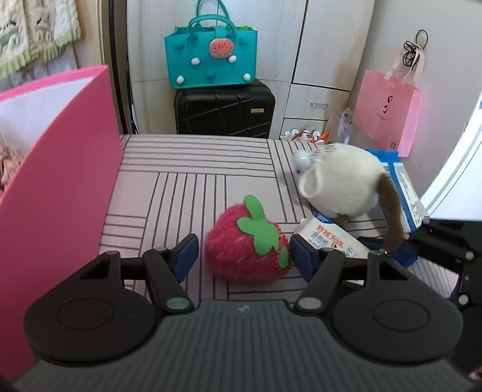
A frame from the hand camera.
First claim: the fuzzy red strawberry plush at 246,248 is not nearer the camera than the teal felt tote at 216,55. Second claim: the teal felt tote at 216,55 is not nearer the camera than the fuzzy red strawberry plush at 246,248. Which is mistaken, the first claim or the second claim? The first claim
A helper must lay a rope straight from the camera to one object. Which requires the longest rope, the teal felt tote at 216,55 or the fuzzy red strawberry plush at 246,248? The teal felt tote
